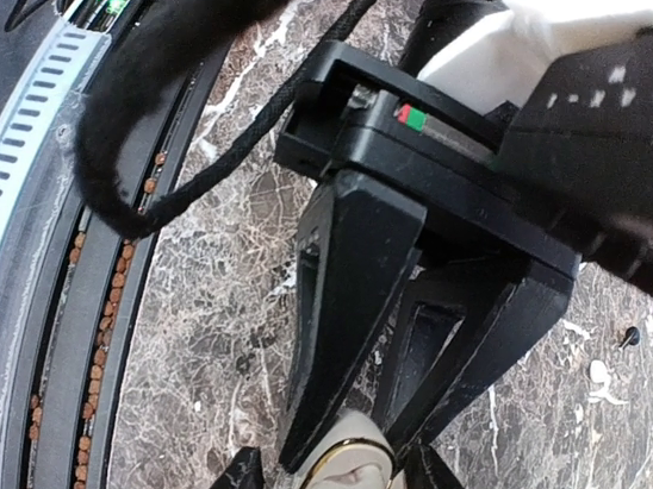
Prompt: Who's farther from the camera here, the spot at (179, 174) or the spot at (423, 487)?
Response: spot at (179, 174)

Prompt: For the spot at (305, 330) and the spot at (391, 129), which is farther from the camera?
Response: spot at (305, 330)

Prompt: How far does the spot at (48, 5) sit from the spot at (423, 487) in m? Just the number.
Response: 0.351

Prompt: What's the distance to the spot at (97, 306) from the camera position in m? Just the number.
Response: 0.189

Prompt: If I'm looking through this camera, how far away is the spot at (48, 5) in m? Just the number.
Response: 0.216

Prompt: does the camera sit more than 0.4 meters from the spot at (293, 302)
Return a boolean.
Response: False

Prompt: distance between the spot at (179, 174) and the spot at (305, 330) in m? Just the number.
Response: 0.144

